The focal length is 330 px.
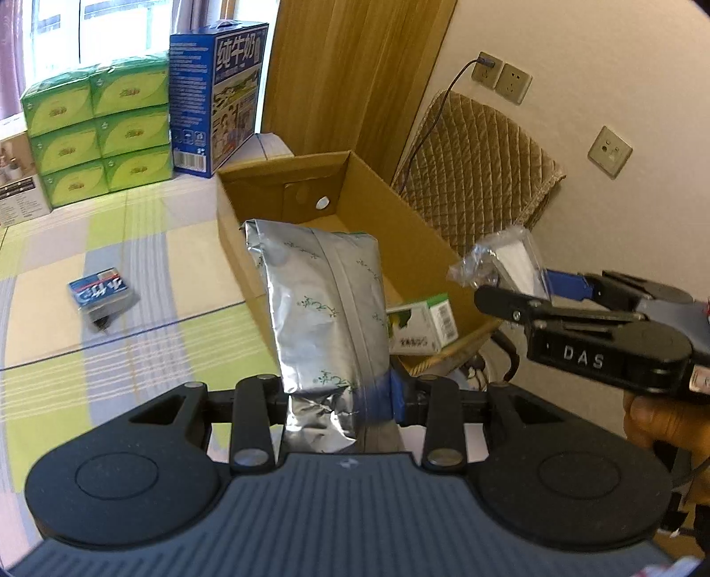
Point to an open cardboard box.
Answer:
(400,222)

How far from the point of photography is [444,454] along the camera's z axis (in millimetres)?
61

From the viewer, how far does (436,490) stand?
51mm

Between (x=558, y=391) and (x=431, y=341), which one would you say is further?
(x=558, y=391)

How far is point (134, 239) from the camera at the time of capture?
43.9 centimetres

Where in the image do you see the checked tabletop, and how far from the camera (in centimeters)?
[111,355], 32.3 centimeters

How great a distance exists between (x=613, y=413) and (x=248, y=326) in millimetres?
881

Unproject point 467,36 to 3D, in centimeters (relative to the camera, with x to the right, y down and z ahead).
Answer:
(32.4, -67.3, 67.5)

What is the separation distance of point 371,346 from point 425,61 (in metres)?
0.95

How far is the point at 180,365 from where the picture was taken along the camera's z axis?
0.34 metres

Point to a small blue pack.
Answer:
(100, 291)

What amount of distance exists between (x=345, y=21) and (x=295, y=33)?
0.13 metres

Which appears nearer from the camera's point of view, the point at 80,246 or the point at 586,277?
the point at 586,277

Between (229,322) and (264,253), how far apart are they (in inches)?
12.12

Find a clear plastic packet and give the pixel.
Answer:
(510, 258)

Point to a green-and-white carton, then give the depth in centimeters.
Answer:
[422, 329], 33.1 centimeters

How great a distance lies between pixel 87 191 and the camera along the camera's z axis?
1.479 ft

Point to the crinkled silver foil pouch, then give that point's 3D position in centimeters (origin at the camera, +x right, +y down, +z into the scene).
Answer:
(324, 306), at (-0.9, 0.8, 11.9)

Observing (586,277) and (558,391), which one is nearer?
(586,277)

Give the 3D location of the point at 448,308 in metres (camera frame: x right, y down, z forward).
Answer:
(0.101, 0.025, 0.327)

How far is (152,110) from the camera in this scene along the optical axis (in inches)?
16.51

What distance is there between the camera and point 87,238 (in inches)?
16.33

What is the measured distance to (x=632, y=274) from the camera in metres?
0.54
